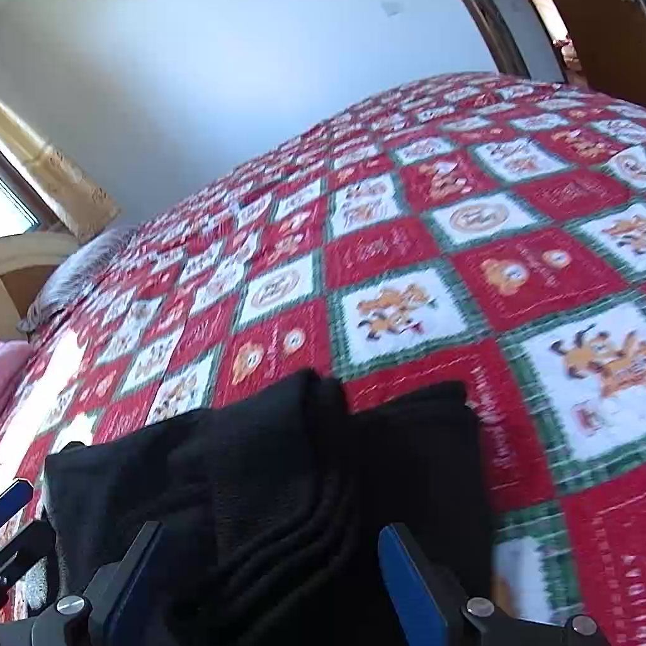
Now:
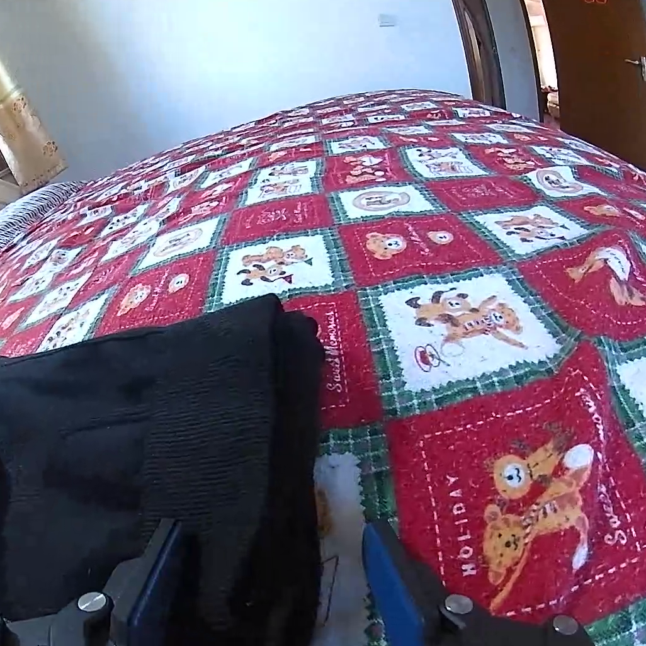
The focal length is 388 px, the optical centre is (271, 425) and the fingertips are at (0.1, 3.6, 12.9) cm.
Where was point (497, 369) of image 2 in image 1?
out of view
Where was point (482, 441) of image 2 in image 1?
out of view
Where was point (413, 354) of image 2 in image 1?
[574, 414]
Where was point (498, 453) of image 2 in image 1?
out of view
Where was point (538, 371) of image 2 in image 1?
out of view
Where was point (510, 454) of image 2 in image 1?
out of view
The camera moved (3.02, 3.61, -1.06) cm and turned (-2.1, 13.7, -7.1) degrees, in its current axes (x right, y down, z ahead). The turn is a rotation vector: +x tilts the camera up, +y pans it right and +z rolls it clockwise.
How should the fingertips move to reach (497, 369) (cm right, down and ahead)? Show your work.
In image 1: out of view, so can't triangulate
Estimated depth ≈ 13.6 cm
Right of the camera ≈ 9.1 cm
Down from the camera ≈ -2.2 cm
Offset = (right, down, depth) − fingertips = (9.1, -2.2, 13.6) − (0.1, 3.6, 12.9) = (9.0, -5.8, 0.7) cm
Between the fingers? no
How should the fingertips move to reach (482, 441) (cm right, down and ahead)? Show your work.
In image 1: out of view, so can't triangulate
Estimated depth ≈ 12.1 cm
Right of the camera ≈ 7.4 cm
Down from the camera ≈ 0.6 cm
Offset = (right, down, depth) − fingertips = (7.4, 0.6, 12.1) − (0.1, 3.6, 12.9) = (7.3, -3.0, -0.8) cm
Between the fingers? no
